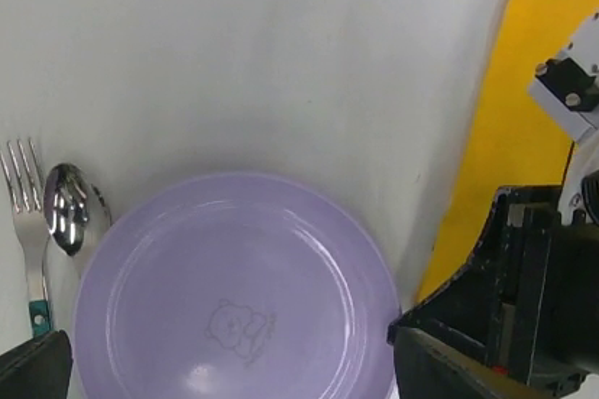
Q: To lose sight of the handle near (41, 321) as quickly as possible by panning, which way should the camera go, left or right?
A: right
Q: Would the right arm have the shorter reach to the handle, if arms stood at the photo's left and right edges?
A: no
